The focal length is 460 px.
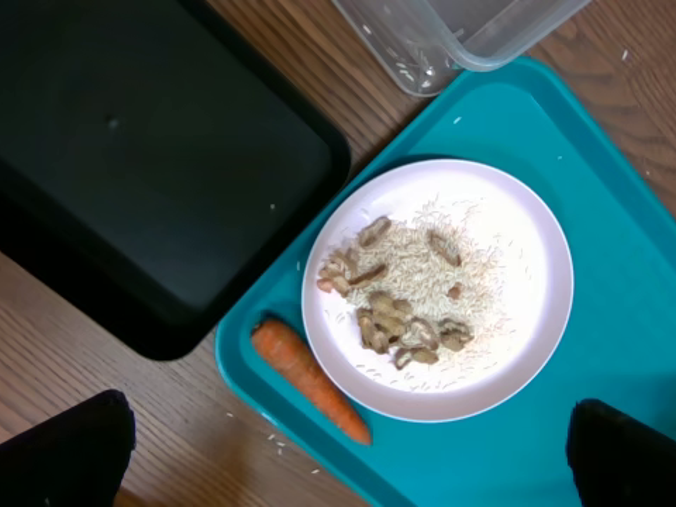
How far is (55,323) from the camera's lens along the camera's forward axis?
323 mm

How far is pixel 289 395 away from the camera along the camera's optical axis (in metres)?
0.339

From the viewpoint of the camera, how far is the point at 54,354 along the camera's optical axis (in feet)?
1.075

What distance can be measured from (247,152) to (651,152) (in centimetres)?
28.1

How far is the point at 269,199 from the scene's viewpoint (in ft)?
1.013

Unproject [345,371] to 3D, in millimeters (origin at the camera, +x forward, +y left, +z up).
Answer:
(325, -6, -83)

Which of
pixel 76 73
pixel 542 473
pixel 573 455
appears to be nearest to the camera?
pixel 573 455

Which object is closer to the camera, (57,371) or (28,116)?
(28,116)

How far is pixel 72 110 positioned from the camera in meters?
0.292

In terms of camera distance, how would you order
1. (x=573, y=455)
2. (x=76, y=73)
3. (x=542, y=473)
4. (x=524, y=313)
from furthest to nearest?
(x=542, y=473) > (x=524, y=313) > (x=76, y=73) > (x=573, y=455)

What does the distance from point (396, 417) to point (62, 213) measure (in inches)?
10.55

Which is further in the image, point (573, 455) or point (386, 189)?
point (386, 189)

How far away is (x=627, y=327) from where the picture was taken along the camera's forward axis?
34.0cm

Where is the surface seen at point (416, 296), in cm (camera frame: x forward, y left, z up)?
(30.7, -5.3, -2.9)

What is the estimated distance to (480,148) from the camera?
1.007 feet

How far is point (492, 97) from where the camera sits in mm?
300

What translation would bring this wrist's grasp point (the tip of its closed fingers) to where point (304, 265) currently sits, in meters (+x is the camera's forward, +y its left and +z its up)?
(0.224, 0.025, 0.026)

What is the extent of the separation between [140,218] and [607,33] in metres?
0.334

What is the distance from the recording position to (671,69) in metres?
0.302

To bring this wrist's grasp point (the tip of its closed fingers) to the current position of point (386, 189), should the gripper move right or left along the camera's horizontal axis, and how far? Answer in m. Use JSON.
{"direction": "right", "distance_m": 0.030}

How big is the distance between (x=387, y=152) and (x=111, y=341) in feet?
0.765

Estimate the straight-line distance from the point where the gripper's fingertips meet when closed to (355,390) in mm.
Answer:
237

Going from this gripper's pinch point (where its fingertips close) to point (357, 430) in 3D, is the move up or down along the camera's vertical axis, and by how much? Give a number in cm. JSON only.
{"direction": "down", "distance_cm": 9.6}

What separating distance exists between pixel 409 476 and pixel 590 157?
276 mm

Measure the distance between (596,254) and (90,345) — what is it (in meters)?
0.369

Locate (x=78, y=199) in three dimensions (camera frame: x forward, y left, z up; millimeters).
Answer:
(304, 170, 36)
